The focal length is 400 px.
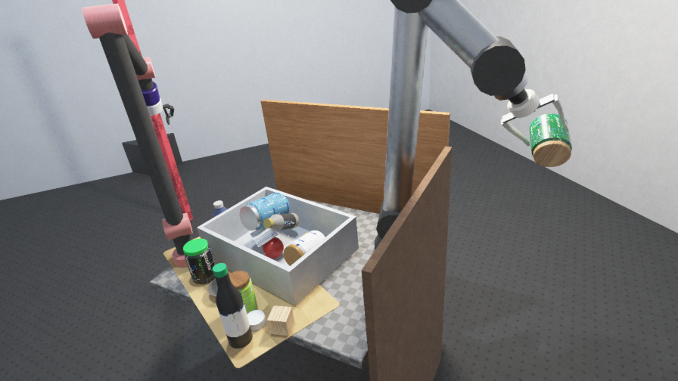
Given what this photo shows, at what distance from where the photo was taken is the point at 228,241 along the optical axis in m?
1.184

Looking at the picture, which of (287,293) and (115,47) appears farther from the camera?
(287,293)

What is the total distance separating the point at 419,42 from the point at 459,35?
100mm

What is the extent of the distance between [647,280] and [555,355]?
73.5 cm

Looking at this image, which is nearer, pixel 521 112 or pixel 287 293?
pixel 521 112

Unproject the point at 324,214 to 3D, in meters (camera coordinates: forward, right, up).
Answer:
(1.311, -0.048, -0.077)

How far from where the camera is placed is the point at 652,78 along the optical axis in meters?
2.187

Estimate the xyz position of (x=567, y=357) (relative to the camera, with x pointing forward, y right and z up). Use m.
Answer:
(1.643, 0.932, -0.679)

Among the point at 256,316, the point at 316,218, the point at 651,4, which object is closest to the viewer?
the point at 256,316

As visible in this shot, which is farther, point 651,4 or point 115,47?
point 651,4

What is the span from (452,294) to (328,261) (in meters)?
1.062

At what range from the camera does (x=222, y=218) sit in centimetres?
132.1

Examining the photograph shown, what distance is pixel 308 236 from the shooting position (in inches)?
46.00

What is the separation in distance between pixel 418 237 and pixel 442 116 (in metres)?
0.451

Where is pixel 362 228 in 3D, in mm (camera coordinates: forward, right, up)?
(1393, 80, -132)

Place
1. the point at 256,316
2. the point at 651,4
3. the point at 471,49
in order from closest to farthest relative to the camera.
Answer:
the point at 471,49 < the point at 256,316 < the point at 651,4

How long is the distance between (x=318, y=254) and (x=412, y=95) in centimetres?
49.5

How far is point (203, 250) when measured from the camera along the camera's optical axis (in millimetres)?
1164

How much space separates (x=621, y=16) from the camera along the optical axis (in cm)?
226.2

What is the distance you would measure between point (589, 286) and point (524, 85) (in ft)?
5.006

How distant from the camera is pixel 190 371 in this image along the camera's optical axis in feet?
5.722

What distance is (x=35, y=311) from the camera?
2.167 meters

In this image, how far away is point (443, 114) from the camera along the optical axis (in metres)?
1.274
